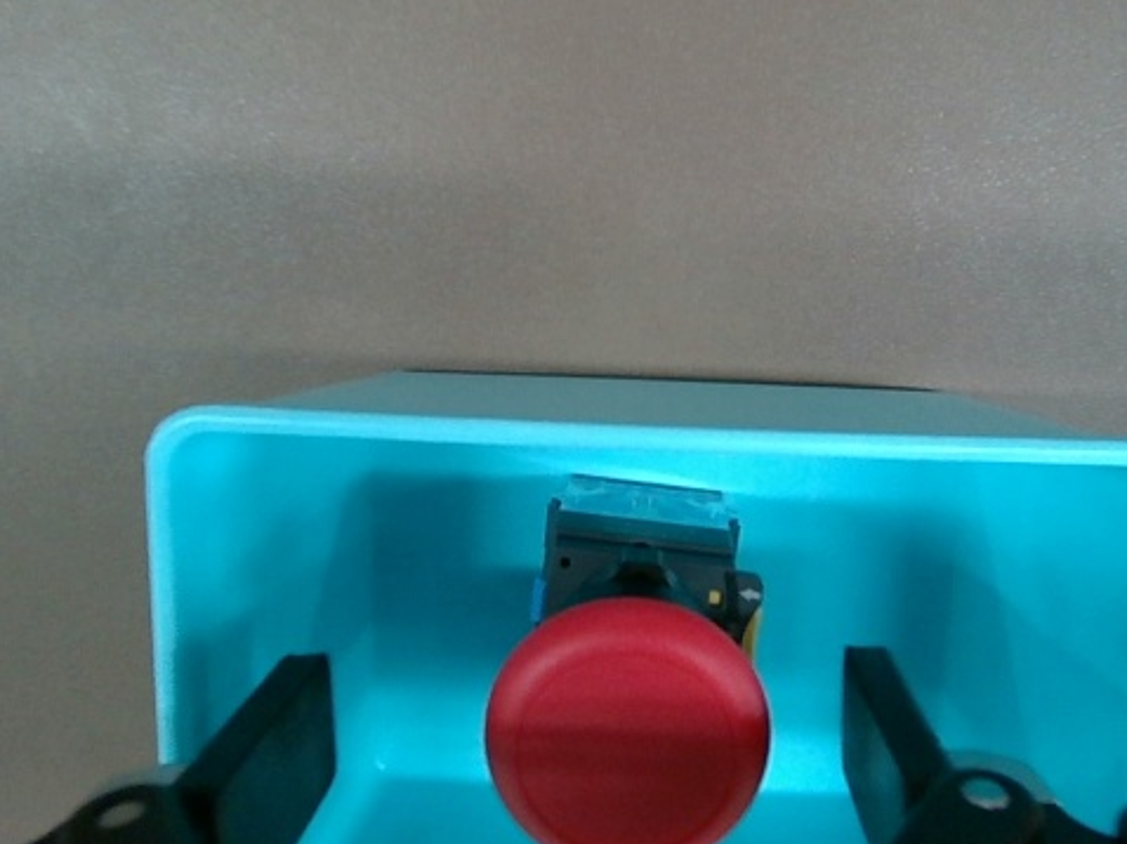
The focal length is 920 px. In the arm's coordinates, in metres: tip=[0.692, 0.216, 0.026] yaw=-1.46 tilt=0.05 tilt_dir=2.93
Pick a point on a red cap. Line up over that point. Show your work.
Red cap: at (625, 739)
Where the gripper would land: (591, 676)
Offset right in the image ≈ 0.009 m
Offset up in the image ≈ 0.016 m, ignoring height (the point only appears below the landing spot because of the viewpoint)
Image right, in the arm's axes = (cos(yaw), sin(yaw)) = (cos(-1.46), sin(-1.46)) = (0.111, -0.994)
Image up, in the arm's axes = (-sin(yaw), cos(yaw)) = (0.994, 0.111)
Move = offset right * image right + offset up * image up = 0.009 * (0.111, -0.994) + 0.016 * (0.994, 0.111) = (0.017, -0.007) m
New position = tip + move = (0.692, 0.216) + (0.017, -0.007) = (0.709, 0.209) m
Length of the move = sqrt(0.017^2 + (-0.007)^2) = 0.018 m
Lined up to begin with (within 0.02 m)? 0.018 < 0.02, so yes
